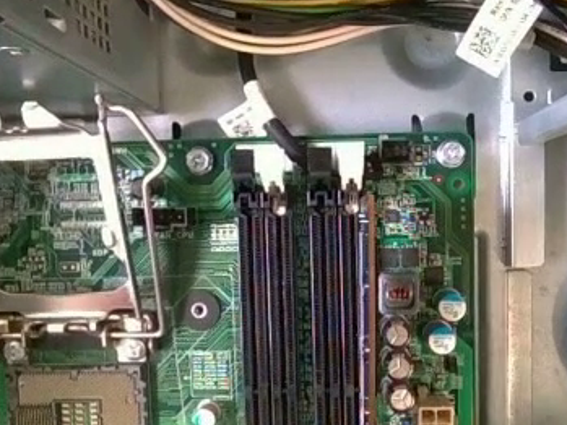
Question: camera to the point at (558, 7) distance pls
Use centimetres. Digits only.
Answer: 15.6

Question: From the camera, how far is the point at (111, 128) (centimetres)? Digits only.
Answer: 19.4

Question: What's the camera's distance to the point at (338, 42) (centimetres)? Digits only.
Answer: 19.5

